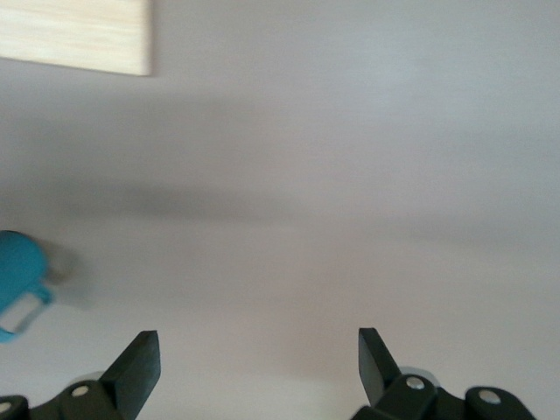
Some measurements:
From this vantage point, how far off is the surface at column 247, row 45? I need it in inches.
12.9 in
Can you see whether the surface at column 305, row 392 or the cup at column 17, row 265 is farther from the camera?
the surface at column 305, row 392
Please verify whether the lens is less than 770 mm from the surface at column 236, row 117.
yes
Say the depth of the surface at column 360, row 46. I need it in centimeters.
33.0 cm
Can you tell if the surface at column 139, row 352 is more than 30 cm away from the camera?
no
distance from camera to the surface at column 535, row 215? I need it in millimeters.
391 mm
